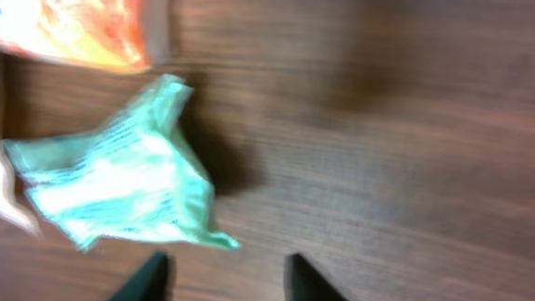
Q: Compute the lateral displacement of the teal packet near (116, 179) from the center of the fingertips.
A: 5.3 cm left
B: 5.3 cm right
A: A
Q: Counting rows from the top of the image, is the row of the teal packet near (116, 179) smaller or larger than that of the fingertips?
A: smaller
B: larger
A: A
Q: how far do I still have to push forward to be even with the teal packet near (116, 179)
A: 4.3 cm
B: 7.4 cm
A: A
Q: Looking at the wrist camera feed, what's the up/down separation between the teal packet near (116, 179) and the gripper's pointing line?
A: 0.7 cm up
